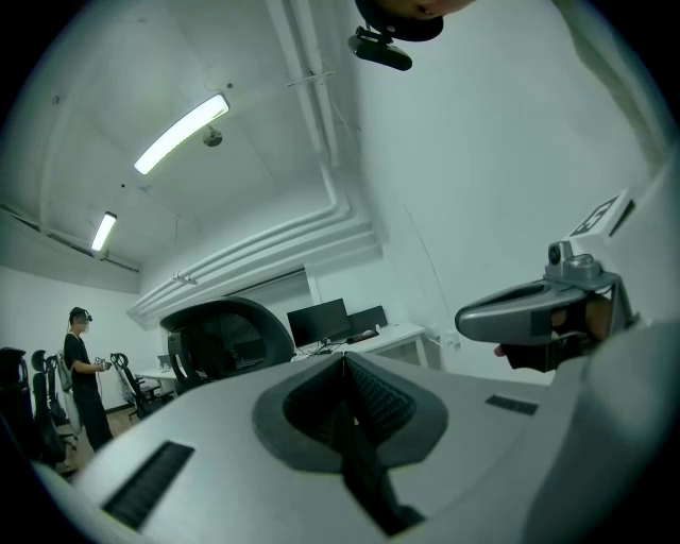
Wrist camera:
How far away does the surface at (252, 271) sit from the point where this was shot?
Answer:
about 6.9 ft
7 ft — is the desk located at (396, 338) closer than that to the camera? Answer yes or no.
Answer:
yes
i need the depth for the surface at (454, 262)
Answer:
about 2.7 ft
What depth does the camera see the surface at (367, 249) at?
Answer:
about 6.5 ft
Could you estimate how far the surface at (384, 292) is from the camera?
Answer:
about 6.1 ft
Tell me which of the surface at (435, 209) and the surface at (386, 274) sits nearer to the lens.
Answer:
the surface at (435, 209)
